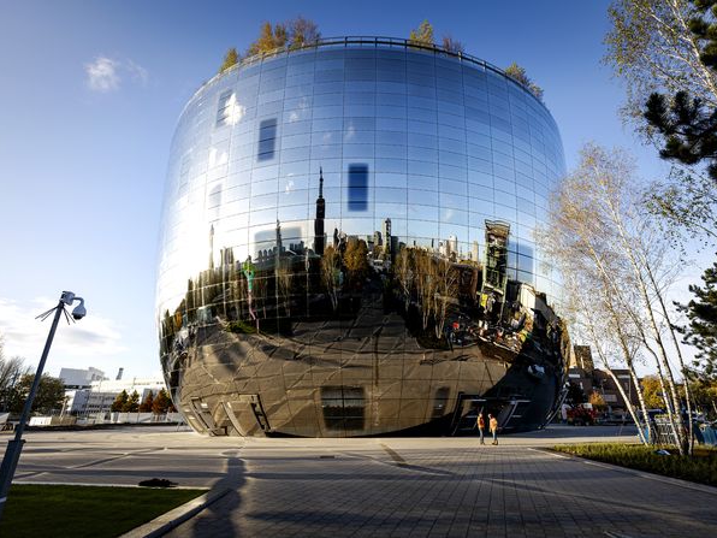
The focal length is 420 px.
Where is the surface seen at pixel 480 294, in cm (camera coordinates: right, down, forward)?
(792, 163, 2665)

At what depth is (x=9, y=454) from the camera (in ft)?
21.0

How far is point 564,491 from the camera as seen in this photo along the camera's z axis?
9621 mm

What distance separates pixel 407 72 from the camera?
1266 inches

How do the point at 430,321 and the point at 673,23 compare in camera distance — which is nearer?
the point at 673,23

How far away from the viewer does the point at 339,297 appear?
26461mm

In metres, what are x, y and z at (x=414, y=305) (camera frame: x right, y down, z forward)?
(3.54, 2.27, 26.06)

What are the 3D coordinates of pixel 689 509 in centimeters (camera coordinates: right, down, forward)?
(646, 469, 785)

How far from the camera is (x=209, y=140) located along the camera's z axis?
34.0 meters

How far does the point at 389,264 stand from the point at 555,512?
19561mm

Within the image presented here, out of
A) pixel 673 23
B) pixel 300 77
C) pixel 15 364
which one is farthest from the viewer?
pixel 15 364

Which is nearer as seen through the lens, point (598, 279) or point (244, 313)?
point (598, 279)

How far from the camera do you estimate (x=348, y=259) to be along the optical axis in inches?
1051

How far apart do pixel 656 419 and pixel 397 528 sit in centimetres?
2188

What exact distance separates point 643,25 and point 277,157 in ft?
73.6

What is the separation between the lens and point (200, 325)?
3004 centimetres

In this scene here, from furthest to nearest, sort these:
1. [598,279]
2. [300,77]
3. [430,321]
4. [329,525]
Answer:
[300,77]
[430,321]
[598,279]
[329,525]

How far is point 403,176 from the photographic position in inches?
1120

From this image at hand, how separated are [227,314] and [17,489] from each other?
62.9ft

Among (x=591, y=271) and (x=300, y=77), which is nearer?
(x=591, y=271)

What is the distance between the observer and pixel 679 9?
44.1 ft

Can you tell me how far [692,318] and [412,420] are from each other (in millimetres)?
17341

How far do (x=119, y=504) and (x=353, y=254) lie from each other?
19950 mm
